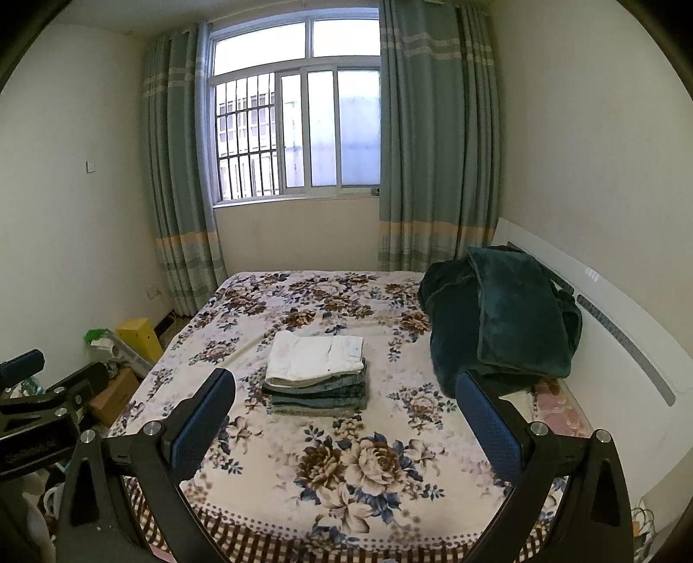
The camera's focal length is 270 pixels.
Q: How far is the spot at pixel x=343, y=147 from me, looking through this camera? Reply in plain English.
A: Maybe 1.80 m.
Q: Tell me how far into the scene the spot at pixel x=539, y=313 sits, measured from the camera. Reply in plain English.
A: I'd say 0.78 m.
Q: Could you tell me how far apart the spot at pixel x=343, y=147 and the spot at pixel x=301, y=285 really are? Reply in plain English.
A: I'd say 1.10 m.
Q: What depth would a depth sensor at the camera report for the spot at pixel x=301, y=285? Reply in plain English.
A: Estimated at 1.66 m.
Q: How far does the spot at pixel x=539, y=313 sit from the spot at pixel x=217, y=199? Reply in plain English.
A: roughly 2.36 m
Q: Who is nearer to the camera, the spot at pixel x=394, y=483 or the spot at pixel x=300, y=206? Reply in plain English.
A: The spot at pixel x=394, y=483 is closer.
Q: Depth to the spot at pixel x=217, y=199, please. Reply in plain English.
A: Depth: 2.01 m.
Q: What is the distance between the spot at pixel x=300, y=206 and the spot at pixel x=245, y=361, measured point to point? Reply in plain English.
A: Around 1.27 m.
